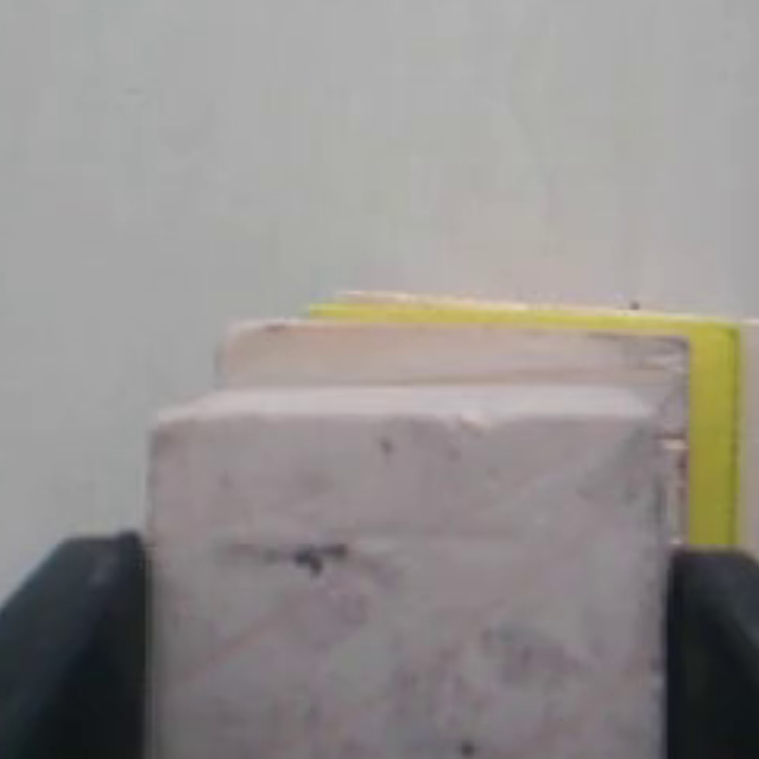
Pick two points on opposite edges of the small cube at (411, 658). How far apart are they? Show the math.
Real size: about 3.1 cm
Opposite edges: (152, 656), (661, 661)
Size in pixels = sqrt((661 - 152)^2 + (661 - 656)^2) = 509 px
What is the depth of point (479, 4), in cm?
35.8
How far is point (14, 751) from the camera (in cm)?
8.5
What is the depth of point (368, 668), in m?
0.12
